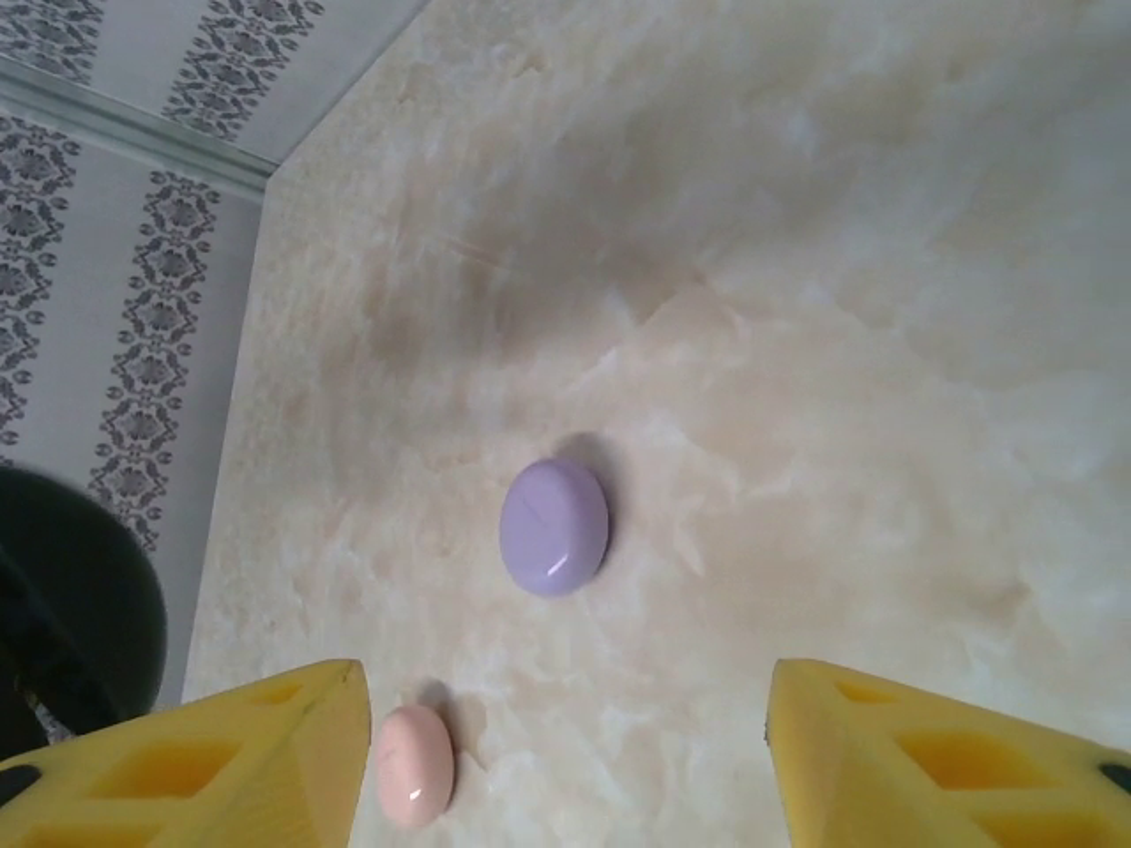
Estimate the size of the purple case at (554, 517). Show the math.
Real span ~ 4.8 cm
Edges: (554, 458), (554, 596)
Span in the image = 596 - 458 = 138 px
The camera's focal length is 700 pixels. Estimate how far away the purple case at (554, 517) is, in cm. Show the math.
Depth = focal length * real span / span in the image = 700 * 4.8 / 138 = 24.3 cm
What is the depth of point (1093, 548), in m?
0.135
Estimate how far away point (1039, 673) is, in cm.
13.9
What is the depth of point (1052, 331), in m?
0.147
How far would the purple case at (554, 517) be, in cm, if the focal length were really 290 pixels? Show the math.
Depth = focal length * real span / span in the image = 290 * 4.8 / 138 = 10.1 cm
